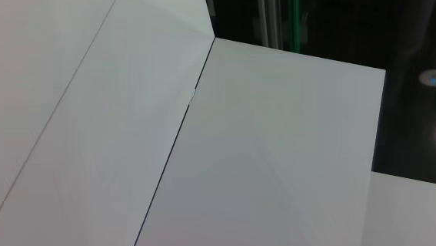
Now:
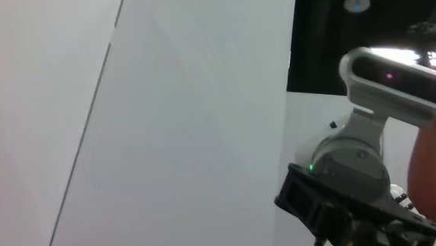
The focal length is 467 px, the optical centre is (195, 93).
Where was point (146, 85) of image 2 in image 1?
[220, 152]
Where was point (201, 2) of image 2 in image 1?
[284, 73]
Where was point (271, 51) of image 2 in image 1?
[356, 132]
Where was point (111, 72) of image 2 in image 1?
[187, 134]
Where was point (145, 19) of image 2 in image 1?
[226, 84]
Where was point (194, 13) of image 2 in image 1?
[276, 83]
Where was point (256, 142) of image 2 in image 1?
[333, 230]
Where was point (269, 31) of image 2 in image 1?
[354, 110]
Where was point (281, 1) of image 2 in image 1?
[369, 80]
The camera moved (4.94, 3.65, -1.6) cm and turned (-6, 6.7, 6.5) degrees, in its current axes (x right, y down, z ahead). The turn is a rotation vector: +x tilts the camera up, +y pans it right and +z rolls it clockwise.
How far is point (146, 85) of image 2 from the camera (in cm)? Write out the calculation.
In image 1: (220, 152)
Lens distortion: small
With the camera's turn undone = (220, 152) rotated by (6, -6.7, -6.5) degrees = (169, 103)
Shift in x = 169 - 146 = 23 px
Pixels from centre = 169 - 195 = -26 px
Depth = (focal length * move right - pixels from centre * move ahead) / shift = (467 * 4.94 - (-26) * (-1.6)) / 23 = (2306.98 - 41.6) / 23 = 2265.38 / 23 = 98.5 cm
